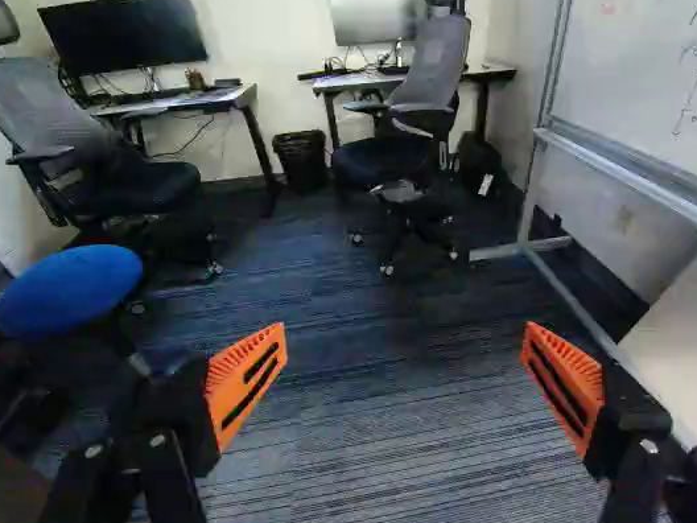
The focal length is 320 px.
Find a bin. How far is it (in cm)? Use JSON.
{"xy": [301, 160], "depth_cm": 230.4}
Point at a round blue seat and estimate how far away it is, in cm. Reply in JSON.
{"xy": [73, 288], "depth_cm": 78.7}
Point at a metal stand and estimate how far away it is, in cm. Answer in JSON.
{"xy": [684, 193], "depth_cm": 72.9}
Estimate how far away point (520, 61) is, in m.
1.869
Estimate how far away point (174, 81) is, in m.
2.119
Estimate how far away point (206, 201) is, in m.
2.436
